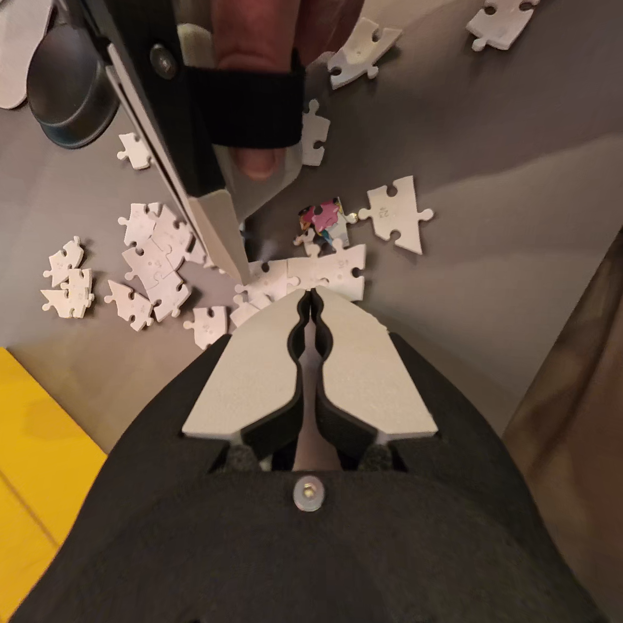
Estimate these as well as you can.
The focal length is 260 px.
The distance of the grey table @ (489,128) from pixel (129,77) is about 0.147 meters.
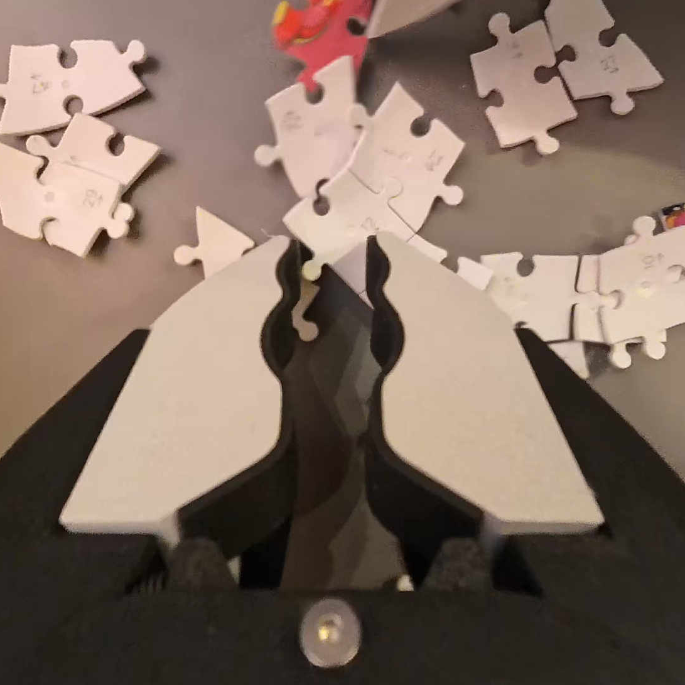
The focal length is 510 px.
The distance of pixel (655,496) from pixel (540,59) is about 0.127 meters.
